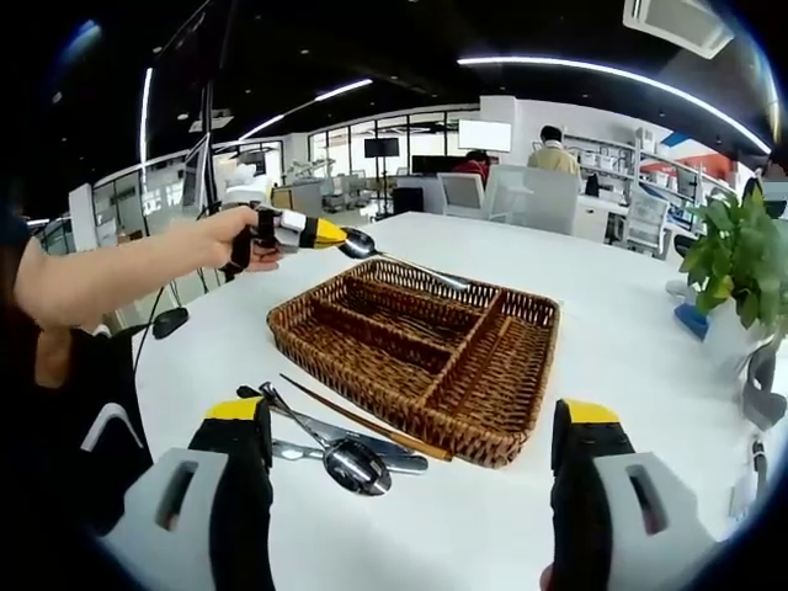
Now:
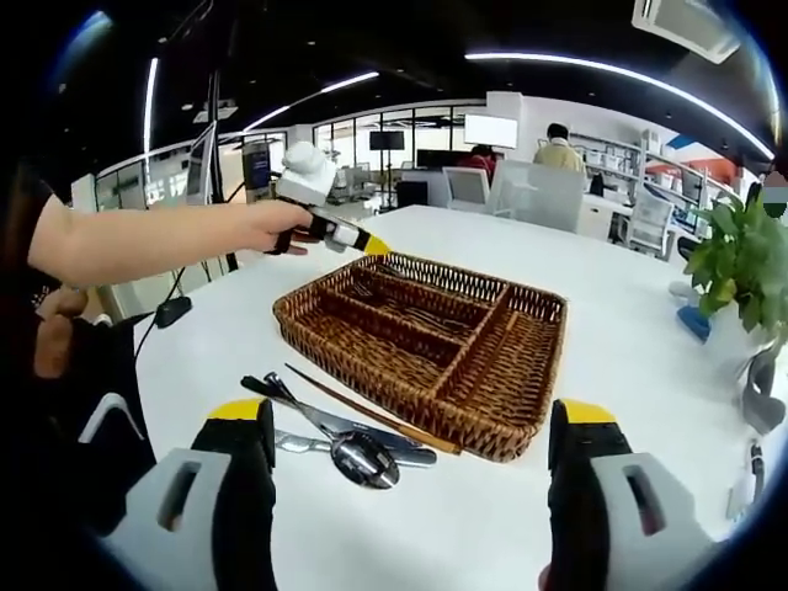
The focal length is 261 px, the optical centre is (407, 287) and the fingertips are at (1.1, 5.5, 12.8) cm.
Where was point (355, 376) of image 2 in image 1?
[347, 384]
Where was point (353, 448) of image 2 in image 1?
[346, 456]
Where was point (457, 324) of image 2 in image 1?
[449, 331]
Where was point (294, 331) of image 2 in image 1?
[288, 342]
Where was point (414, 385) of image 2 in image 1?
[405, 394]
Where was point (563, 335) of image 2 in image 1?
[555, 340]
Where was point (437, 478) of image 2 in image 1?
[430, 483]
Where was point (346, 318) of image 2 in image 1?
[339, 327]
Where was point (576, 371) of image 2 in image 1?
[571, 375]
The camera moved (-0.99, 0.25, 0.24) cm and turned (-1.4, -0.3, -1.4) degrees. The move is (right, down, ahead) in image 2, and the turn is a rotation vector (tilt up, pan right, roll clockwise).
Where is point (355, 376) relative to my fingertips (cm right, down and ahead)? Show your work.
Same point in image 1: (347, 384)
Lens distortion: small
Without the rotation = (347, 384) rotated by (1.4, 0.3, 1.4) degrees = (347, 375)
Disparity in x = 347 - 355 = -8 px, too small to triangulate
Estimated depth: about 25.2 cm
Right of the camera: about -5.3 cm
Down from the camera: about 9.1 cm
Offset = (right, down, depth) - fingertips = (-5.3, 9.1, 25.2) - (1.1, 5.5, 12.8) = (-6.4, 3.6, 12.4) cm
Between the fingers? no
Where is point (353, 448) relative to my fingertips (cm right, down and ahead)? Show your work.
Same point in image 1: (346, 456)
Lens distortion: too large to triangulate
Estimated depth: about 20.2 cm
Right of the camera: about -4.9 cm
Down from the camera: about 14.8 cm
Offset = (right, down, depth) - fingertips = (-4.9, 14.8, 20.2) - (1.1, 5.5, 12.8) = (-6.0, 9.3, 7.4) cm
Between the fingers? no
